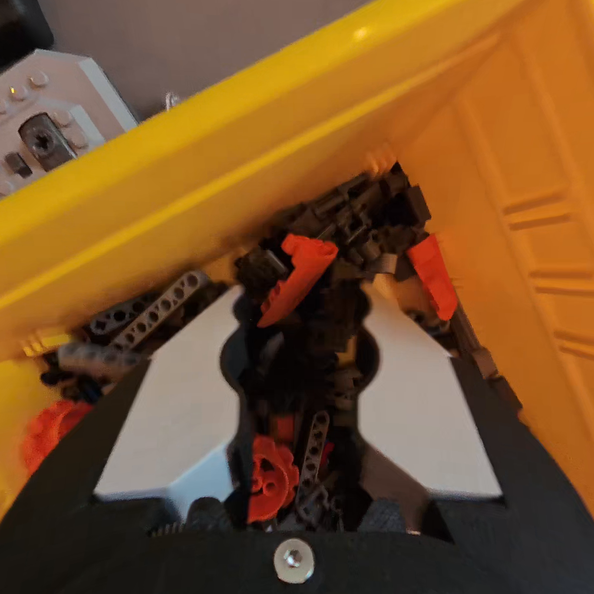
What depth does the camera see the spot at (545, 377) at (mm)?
133 mm.
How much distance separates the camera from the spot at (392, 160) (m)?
0.137 m.
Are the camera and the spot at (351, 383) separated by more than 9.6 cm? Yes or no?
Yes.
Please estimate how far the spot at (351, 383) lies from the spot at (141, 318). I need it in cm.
9.5 cm.
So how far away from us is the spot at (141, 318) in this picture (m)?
0.145 m.
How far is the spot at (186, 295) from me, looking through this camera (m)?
0.141 m.
